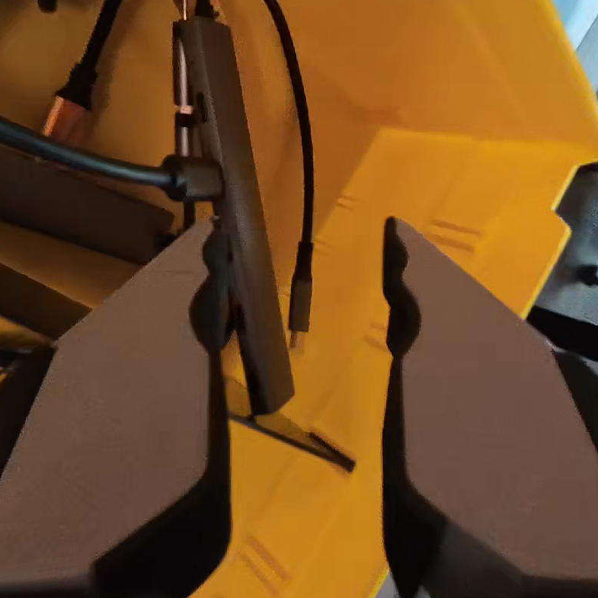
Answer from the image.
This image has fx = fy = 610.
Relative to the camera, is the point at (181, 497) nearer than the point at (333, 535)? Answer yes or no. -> Yes.
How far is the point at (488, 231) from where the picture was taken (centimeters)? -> About 22.4 centimeters.
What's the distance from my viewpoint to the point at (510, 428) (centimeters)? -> About 8.0 centimeters.
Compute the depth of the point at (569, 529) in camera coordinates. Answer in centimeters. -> About 6.8 centimeters.
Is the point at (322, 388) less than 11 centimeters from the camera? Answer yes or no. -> No.
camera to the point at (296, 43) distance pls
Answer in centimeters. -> About 24.1 centimeters.
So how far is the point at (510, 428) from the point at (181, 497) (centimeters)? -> About 4.3 centimeters.
